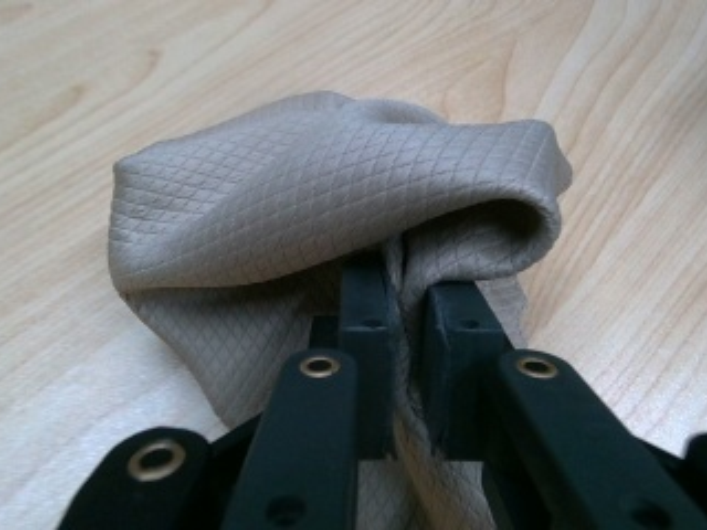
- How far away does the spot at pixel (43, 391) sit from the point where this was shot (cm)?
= 12.4
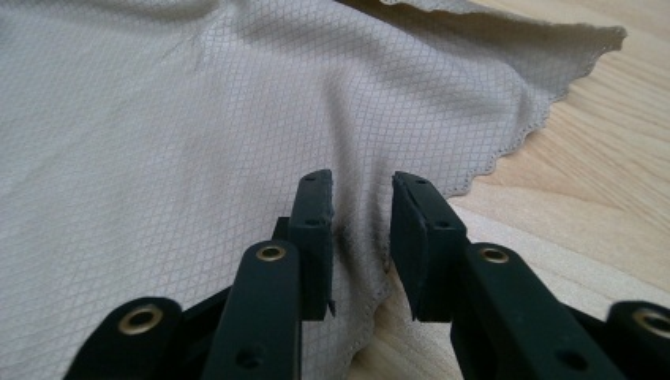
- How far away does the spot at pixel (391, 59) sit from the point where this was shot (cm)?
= 12.6
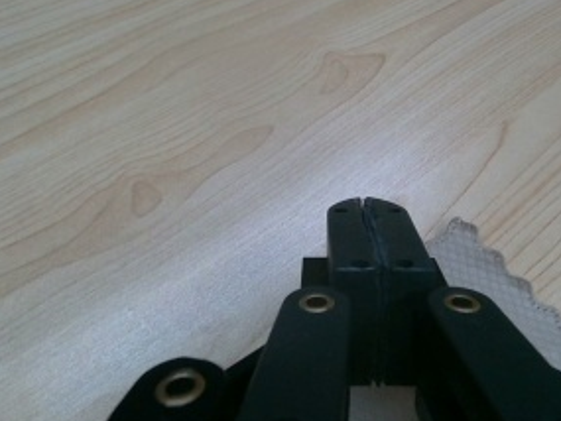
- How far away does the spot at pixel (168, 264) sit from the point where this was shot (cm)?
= 15.7
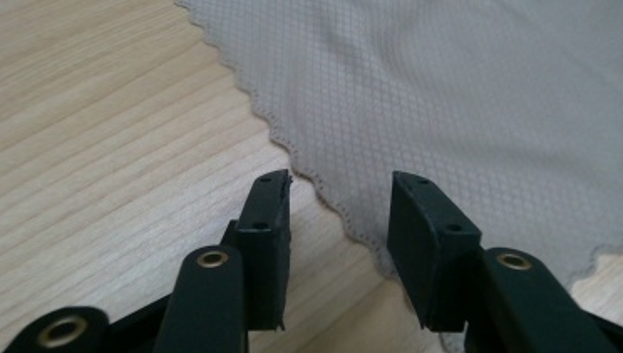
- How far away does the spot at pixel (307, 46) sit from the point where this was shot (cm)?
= 14.7
